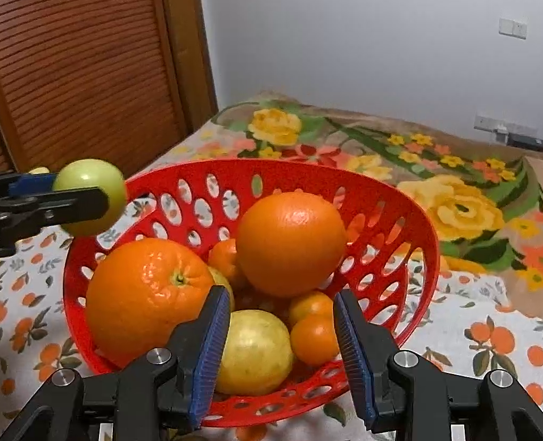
Between the basket @ x=183, y=183 and the cloth @ x=529, y=369, the greater distance from the camera belongs to the basket.
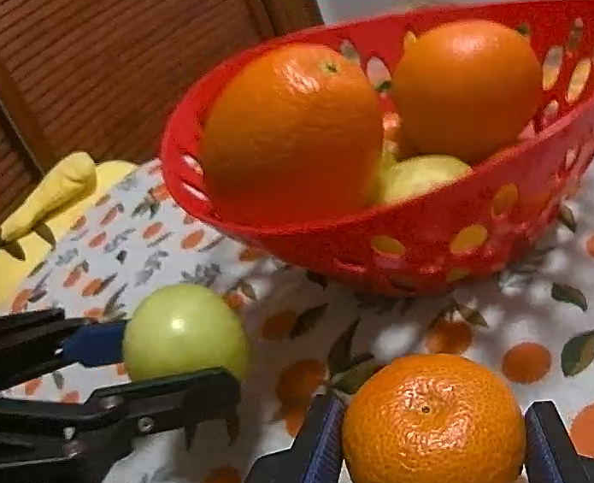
Between the small mandarin @ x=434, y=441 and the apple @ x=184, y=343, the greater distance from the camera belongs to the apple.
